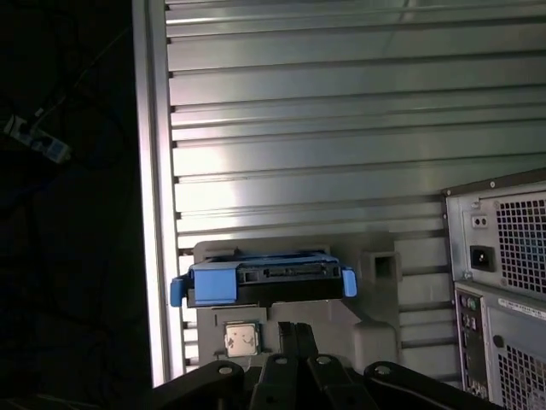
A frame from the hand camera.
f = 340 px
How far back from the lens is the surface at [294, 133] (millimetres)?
380 mm
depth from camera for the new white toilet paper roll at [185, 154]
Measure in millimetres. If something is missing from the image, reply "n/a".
n/a
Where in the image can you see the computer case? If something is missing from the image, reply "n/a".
[503, 257]
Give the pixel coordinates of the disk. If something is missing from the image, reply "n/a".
[260, 280]
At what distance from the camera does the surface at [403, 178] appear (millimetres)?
379 mm
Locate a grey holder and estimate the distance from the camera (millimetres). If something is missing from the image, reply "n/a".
[375, 267], 354 mm
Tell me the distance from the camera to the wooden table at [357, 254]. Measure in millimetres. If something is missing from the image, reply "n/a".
n/a
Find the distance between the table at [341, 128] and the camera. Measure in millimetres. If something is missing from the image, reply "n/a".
381 mm
